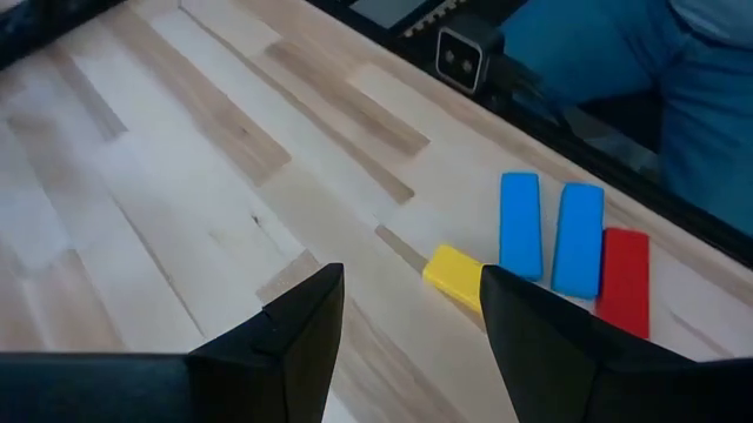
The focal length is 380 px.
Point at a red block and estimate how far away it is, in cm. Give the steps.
Pixel: (625, 280)
Edge pixels: (601, 283), (648, 283)
Size in the image = 648 - 601 = 47 px
True size: about 2.6 cm
Depth = focal length * true size / size in the image = 380 * 2.6 / 47 = 21.0 cm
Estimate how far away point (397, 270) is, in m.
0.26
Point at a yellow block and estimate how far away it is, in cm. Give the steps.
Pixel: (453, 274)
Edge pixels: (450, 294), (471, 258)
Size in the image = sqrt((471 - 450)^2 + (294 - 258)^2) = 42 px
True size: about 2.7 cm
Depth = focal length * true size / size in the image = 380 * 2.7 / 42 = 24.4 cm
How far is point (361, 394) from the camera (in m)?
0.23
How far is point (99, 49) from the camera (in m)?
0.43
